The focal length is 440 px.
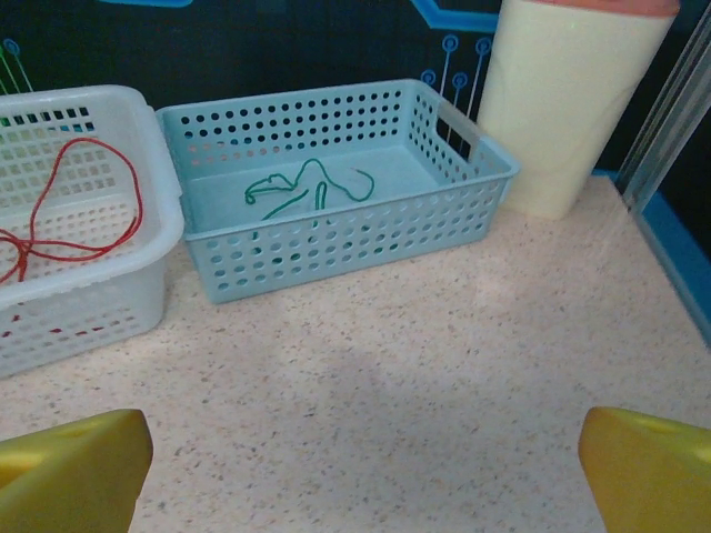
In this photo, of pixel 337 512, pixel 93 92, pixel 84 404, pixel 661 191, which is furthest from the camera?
pixel 661 191

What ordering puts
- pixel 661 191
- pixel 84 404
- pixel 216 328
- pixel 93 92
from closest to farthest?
pixel 84 404 < pixel 216 328 < pixel 93 92 < pixel 661 191

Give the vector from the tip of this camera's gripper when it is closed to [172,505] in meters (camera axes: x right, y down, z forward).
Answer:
(-0.110, 0.104, 0.160)

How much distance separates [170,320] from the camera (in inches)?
13.70

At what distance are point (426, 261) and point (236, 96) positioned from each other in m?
0.331

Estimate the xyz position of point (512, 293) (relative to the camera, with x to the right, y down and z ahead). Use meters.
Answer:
(0.138, 0.020, 0.386)

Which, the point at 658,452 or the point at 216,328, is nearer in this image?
the point at 658,452

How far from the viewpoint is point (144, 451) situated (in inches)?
3.67

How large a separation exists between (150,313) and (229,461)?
0.121 m

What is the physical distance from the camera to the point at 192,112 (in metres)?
0.436

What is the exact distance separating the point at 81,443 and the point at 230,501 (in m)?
0.213

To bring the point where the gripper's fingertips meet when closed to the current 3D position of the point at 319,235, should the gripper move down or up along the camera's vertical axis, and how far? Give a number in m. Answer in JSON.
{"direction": "up", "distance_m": 0.062}

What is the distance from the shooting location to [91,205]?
43.4 centimetres

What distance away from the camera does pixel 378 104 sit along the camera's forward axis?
508 mm

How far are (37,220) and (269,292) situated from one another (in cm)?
24.6

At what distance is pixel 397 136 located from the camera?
1.783ft

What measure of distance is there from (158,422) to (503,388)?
0.243 meters

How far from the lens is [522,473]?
275 mm

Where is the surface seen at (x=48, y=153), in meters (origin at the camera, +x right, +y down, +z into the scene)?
(-0.291, -0.110, 0.405)

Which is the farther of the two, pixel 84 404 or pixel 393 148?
pixel 393 148

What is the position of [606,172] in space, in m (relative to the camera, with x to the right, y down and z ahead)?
(0.322, -0.127, 0.558)

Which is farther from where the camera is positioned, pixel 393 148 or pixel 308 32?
pixel 393 148

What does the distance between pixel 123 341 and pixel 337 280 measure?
177 millimetres

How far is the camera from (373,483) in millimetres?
267

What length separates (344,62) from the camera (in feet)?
1.657

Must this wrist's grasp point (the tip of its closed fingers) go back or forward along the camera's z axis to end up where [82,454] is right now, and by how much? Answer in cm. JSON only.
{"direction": "back", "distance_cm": 1.9}

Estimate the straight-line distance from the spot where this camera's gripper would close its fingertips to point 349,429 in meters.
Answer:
0.211
